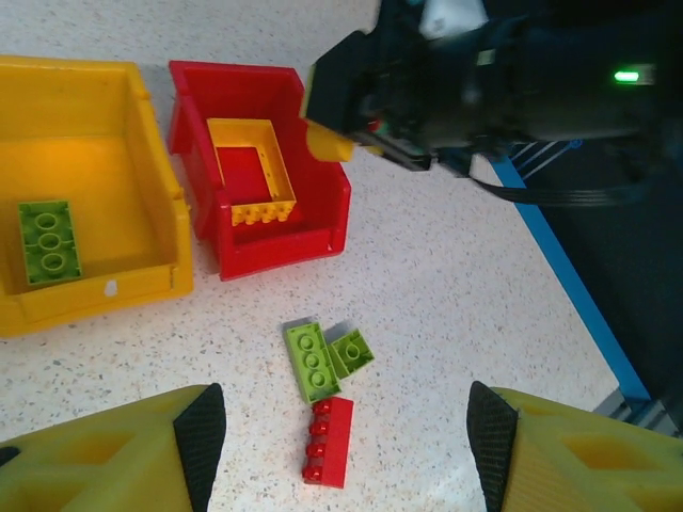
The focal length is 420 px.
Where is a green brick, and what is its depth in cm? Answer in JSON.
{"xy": [49, 241], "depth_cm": 29.5}
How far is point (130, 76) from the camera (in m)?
0.31
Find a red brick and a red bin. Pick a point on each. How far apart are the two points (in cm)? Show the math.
Red brick: pixel (326, 444), depth ≈ 31.1 cm
Red bin: pixel (320, 230), depth ≈ 37.4 cm
Offset in the image plane ≈ 16.4 cm
Depth offset = 37.4 - 31.1 = 6.3 cm
Total distance = √(offset in the image plane² + depth offset²) = √(16.4² + 6.3²) = 17.6 cm
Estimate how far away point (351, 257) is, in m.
0.43
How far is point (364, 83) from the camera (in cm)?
22.1
